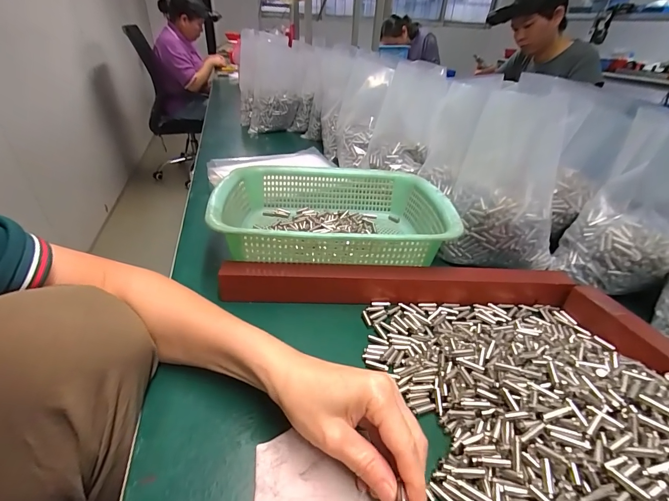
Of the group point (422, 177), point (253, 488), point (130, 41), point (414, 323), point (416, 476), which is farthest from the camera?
point (130, 41)

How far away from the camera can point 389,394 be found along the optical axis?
0.21 metres

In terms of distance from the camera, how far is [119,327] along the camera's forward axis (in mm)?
222

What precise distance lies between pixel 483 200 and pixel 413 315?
17.4 cm

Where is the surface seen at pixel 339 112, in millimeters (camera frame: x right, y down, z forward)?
(11, -326, 786)

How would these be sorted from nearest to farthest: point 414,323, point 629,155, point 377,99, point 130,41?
point 414,323 → point 629,155 → point 377,99 → point 130,41

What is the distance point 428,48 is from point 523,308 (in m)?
2.28

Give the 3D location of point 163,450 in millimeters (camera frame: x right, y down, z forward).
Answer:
(-120, 140, 234)

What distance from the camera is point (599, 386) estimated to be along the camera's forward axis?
24.7 cm

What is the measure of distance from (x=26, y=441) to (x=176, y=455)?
0.09 m

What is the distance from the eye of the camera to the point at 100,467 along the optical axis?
221mm

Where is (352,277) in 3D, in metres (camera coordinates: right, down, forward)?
(0.020, 0.029, 0.363)

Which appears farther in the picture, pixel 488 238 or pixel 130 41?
pixel 130 41

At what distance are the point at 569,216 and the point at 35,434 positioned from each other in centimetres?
57.7

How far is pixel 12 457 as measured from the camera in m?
0.18

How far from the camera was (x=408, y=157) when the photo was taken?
580 mm

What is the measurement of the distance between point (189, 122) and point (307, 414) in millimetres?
2331

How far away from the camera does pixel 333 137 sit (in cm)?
80.2

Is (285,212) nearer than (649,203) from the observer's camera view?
No

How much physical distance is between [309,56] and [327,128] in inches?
14.68

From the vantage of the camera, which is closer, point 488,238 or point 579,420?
point 579,420

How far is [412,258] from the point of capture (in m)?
0.39

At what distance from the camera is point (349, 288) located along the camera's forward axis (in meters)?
0.37
